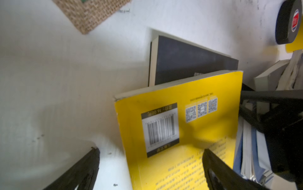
Tell me how the hand must move, in its own frame, to be at the navy book at (x=188, y=60).

Right by 41 mm / up by 67 mm / forward by 55 mm.

